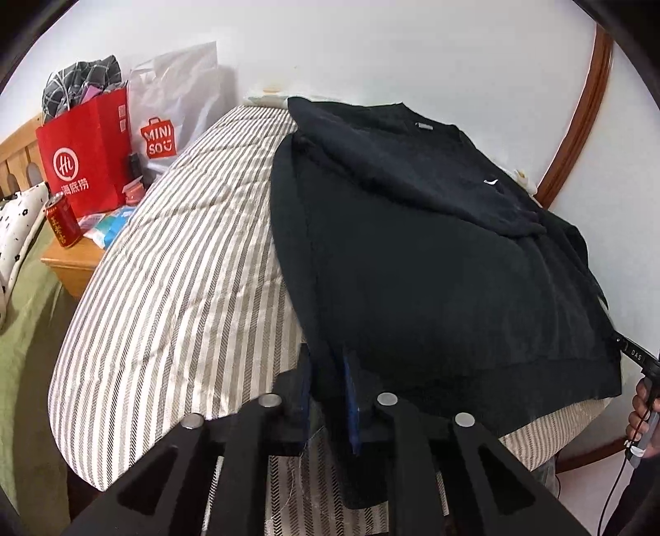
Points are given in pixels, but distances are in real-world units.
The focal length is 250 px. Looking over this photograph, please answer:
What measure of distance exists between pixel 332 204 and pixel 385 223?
0.165ft

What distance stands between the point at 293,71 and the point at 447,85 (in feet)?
1.216

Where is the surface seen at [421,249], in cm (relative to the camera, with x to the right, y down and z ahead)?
(8.1, -3.0, 20.6)

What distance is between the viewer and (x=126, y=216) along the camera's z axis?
323 mm

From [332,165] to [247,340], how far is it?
0.702 ft

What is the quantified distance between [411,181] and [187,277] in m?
0.253

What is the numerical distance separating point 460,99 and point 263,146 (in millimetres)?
528

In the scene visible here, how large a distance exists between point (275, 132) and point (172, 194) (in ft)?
0.727

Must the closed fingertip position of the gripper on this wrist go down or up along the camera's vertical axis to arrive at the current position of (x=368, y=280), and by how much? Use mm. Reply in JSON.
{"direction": "up", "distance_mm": 38}

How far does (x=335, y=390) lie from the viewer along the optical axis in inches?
4.51

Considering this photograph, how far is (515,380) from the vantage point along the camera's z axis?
146 millimetres

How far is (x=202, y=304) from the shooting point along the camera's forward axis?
5.78 inches

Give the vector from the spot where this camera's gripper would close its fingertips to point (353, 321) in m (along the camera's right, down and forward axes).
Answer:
(0.017, -0.013, 0.021)

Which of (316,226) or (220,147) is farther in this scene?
(220,147)

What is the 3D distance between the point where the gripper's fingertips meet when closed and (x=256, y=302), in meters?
0.056

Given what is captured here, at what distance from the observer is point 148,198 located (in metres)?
0.200

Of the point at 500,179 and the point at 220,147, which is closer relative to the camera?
the point at 220,147

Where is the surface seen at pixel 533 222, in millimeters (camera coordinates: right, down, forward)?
(342, -102, 306)

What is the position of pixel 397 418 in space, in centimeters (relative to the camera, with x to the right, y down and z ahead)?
(2.2, 4.0, 6.8)

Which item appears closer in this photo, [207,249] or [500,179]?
[207,249]

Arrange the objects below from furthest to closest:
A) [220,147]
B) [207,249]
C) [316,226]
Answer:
[220,147]
[316,226]
[207,249]

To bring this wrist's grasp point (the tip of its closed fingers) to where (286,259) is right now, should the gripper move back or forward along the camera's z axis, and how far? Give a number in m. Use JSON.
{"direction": "forward", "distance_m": 0.023}

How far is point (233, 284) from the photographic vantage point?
0.161 metres

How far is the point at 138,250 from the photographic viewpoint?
0.160 metres

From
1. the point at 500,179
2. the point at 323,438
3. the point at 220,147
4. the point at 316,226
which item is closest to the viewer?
the point at 323,438

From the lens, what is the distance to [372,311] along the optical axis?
158 mm

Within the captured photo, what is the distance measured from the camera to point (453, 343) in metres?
0.155
